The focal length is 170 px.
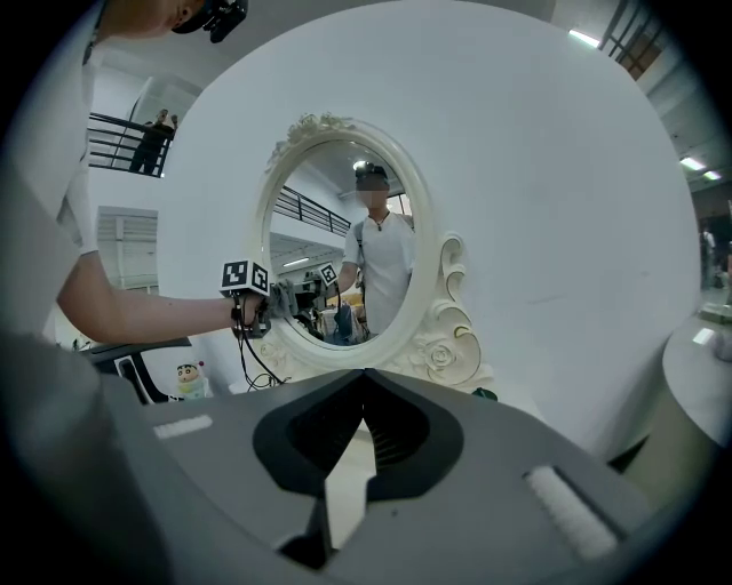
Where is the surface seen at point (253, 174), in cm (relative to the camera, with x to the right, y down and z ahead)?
(-38.2, -38.0, 45.1)

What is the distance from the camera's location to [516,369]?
11.35 inches

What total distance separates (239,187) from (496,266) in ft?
2.60

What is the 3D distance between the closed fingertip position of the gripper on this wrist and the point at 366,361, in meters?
0.30

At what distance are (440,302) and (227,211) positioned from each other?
761 mm

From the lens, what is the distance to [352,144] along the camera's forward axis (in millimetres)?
367

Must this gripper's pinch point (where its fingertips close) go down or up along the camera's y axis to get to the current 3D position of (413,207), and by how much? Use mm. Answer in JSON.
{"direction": "up", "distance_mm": 212}

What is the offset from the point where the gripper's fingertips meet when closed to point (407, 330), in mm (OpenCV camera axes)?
(89, 35, 238)

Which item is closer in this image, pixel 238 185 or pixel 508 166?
pixel 508 166

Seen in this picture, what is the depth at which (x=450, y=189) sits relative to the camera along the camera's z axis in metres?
0.30

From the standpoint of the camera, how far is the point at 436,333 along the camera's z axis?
13.07 inches

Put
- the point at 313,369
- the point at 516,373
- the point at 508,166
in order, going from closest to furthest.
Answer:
1. the point at 508,166
2. the point at 516,373
3. the point at 313,369

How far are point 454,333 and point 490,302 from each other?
0.09m

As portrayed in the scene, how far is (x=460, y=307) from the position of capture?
311mm

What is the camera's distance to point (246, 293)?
0.972ft

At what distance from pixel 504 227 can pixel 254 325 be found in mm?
549

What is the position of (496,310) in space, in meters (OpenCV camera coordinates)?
(0.256, 0.044, 0.296)

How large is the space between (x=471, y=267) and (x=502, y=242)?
8.1cm

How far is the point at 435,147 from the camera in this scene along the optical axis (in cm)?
29.2

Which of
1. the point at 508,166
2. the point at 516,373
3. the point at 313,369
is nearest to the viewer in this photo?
the point at 508,166

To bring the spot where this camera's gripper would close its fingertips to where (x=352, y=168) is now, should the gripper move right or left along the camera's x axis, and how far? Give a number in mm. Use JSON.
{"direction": "left", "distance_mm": 32}

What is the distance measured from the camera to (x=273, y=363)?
0.48 m

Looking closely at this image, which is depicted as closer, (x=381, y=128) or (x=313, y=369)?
(x=381, y=128)

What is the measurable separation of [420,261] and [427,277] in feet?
0.11

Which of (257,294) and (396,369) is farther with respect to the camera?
(396,369)

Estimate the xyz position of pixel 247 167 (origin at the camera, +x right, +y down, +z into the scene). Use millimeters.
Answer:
(-423, -425, 459)

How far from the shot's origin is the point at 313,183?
441 mm
